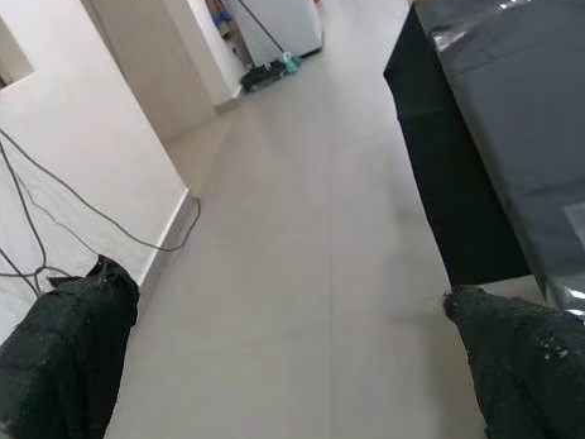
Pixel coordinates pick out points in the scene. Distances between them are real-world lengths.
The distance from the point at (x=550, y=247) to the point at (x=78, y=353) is 222 mm.
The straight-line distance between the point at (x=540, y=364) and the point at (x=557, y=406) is 6 mm.
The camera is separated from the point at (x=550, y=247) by 240 mm.
